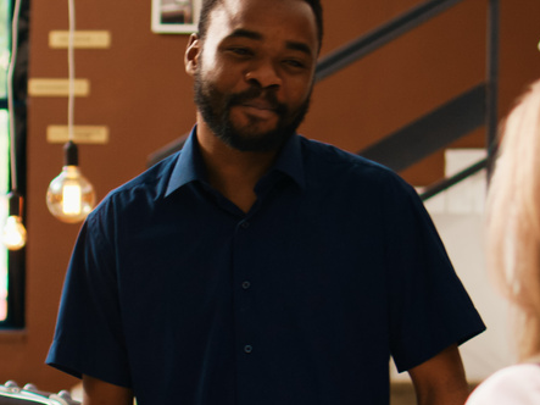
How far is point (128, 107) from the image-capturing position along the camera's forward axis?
17.9ft

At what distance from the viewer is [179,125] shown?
5501mm

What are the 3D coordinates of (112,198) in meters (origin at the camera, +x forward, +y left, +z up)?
(1.67, 0.25, 0.01)

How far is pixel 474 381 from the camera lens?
472cm

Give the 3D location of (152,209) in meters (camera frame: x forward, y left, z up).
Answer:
(1.63, 0.18, -0.01)

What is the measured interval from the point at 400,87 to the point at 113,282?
4054 millimetres

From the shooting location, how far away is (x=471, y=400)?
2.72 feet

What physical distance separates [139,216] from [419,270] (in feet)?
1.38

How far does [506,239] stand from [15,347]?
4.74 meters

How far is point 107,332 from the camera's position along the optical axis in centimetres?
160

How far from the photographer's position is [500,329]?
4701mm

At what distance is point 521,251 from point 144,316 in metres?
0.79

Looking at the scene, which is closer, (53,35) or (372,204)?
(372,204)

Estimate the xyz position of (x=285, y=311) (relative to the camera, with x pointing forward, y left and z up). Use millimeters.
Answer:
(1529, -22, -155)

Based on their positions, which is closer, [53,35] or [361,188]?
[361,188]

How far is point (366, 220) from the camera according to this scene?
62.2 inches

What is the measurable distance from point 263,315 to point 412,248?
9.4 inches

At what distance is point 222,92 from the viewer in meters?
1.57

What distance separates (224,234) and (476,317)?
373 millimetres

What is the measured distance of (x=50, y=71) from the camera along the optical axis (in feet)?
17.9

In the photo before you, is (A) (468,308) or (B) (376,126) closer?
(A) (468,308)
